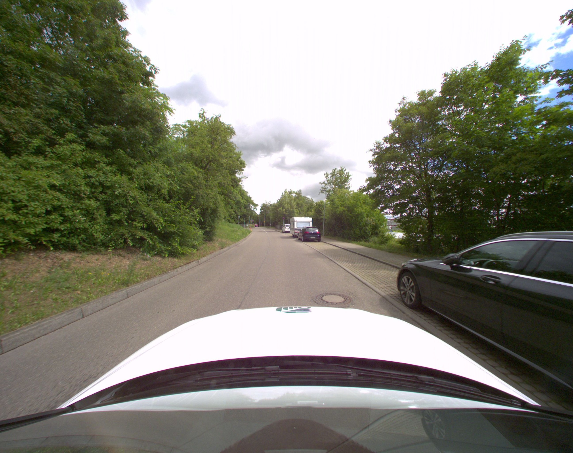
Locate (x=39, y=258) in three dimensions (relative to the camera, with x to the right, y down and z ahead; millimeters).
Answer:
(-5522, 714, 4721)

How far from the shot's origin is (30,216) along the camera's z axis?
4.64 meters

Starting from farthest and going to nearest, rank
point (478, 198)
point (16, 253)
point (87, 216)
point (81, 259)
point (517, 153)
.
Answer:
point (478, 198) → point (517, 153) → point (87, 216) → point (81, 259) → point (16, 253)

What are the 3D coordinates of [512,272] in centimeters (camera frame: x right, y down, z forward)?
(234, 49, 226)

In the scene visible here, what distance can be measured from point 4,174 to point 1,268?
5.80 ft

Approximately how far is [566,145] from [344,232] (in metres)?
18.5

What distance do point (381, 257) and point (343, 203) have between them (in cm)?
1183

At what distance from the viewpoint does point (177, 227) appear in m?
8.63

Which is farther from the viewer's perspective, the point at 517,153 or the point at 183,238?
the point at 183,238

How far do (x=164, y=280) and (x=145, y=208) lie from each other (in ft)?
8.46

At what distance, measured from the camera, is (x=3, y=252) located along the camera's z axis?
155 inches

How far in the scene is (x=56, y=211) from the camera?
5.08 m

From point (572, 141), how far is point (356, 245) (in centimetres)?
1219

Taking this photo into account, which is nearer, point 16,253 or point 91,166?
point 16,253

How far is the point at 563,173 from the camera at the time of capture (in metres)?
5.35

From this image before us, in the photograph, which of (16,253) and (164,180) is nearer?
(16,253)

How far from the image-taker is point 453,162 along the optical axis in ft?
24.8

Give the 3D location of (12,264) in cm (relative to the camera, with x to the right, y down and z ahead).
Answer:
(-546, 75, 421)

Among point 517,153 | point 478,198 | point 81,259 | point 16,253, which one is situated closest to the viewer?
point 16,253

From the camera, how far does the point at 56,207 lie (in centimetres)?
482

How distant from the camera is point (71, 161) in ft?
17.8

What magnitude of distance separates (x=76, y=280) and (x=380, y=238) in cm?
1629

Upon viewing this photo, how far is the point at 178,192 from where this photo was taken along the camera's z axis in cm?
899
